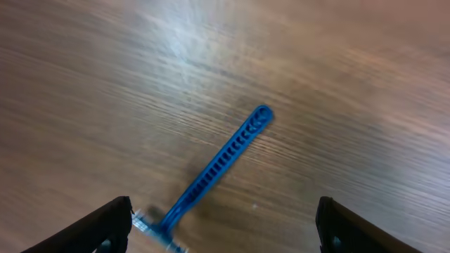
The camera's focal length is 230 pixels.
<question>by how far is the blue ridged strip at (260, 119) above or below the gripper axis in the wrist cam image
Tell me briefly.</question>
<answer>Nudge it 16 millimeters up.</answer>
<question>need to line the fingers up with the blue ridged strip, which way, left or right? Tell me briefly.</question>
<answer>The blue ridged strip? right.</answer>
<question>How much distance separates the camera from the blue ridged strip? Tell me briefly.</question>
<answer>Depth: 138 millimeters.</answer>
